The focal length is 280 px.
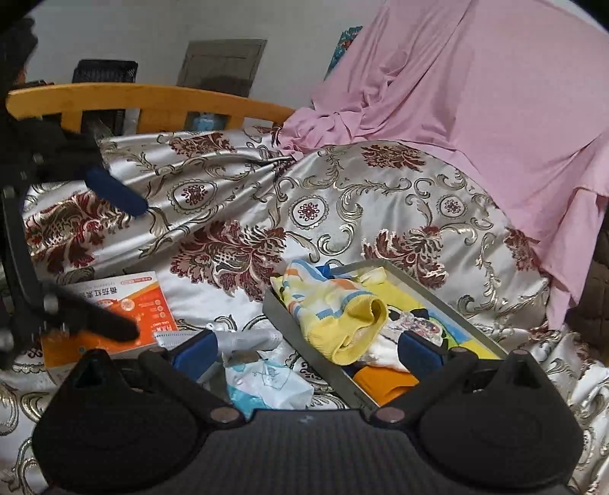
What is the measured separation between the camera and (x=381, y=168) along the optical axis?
1.852ft

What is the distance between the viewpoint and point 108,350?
169 millimetres

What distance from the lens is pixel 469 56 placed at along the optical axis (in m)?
0.65

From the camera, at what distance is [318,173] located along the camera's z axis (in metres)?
0.56

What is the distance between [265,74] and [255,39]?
0.951 ft

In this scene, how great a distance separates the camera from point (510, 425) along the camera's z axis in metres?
0.04

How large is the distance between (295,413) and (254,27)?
1844 mm

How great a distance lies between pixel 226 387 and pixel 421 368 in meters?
0.13

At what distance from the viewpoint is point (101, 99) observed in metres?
0.37

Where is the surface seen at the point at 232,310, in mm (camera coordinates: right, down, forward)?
(-87, 50, 315)

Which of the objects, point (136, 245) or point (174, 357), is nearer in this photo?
point (174, 357)

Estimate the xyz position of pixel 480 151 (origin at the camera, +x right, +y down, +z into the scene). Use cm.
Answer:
(53.5, -35.7, 70.6)

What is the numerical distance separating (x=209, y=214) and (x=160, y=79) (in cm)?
217.0

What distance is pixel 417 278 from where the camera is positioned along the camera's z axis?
471 millimetres

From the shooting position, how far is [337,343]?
0.23 meters

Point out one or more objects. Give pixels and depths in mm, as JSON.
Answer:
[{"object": "wooden rail", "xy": [152, 101], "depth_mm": 464}, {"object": "tray", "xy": [305, 335], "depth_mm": 250}, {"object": "light blue packet", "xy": [267, 385], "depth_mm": 191}, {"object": "grey sock", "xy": [247, 339], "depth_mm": 191}, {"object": "orange box", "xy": [122, 301], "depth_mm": 204}, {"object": "pink sheet", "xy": [476, 95], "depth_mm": 675}]

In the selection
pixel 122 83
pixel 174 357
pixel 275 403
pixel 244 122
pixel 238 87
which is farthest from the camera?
pixel 238 87

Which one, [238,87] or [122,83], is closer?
[122,83]
